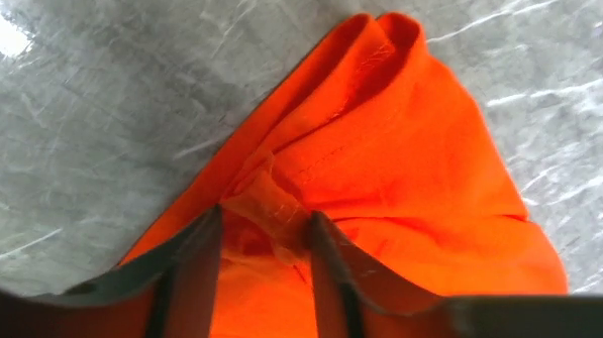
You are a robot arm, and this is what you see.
Q: sideways offset the orange cloth at (x=371, y=137) vs gripper
A: Right by 4.1 cm
Q: Give the along-axis distance from the fingertip plane to the orange cloth at (x=371, y=137).
A: ~2.9 cm
